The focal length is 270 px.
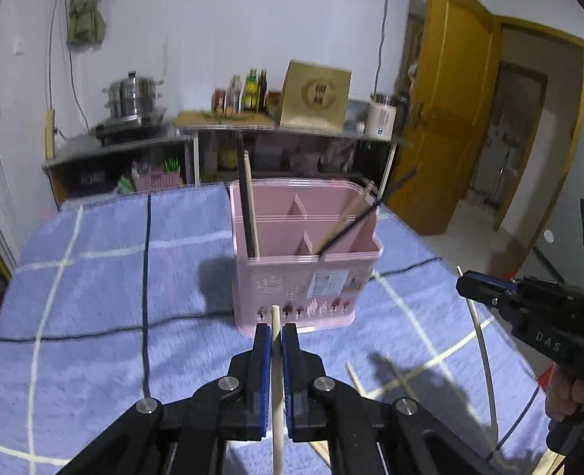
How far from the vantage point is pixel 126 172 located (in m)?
1.060

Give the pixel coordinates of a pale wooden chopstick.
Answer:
[276,456]

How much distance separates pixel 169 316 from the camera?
0.910 feet

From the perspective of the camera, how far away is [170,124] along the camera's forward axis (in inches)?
44.02

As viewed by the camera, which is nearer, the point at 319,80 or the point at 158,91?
the point at 319,80

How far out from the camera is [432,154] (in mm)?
1483

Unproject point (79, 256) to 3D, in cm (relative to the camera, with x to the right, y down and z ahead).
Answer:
(-34.3, 2.2, 32.7)

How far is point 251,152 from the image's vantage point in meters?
1.442

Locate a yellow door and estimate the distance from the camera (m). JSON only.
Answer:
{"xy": [454, 111], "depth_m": 1.337}

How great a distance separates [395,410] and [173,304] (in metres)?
0.293

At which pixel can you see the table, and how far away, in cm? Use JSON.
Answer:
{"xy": [87, 306], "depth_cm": 25.9}

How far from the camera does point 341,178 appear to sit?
167.0cm

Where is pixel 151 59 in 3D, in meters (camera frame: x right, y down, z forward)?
(-0.741, -1.009, 1.062)

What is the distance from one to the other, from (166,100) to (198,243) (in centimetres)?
127.8

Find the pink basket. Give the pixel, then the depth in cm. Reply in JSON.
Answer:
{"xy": [307, 271], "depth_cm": 24.1}

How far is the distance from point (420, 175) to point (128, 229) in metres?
1.641

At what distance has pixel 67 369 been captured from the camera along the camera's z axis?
0.185 metres

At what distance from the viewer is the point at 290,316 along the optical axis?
0.280 metres

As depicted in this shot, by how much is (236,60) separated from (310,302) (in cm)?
146.4

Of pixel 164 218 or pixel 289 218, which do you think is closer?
pixel 289 218

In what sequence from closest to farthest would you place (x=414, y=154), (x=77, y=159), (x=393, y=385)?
(x=393, y=385) → (x=77, y=159) → (x=414, y=154)
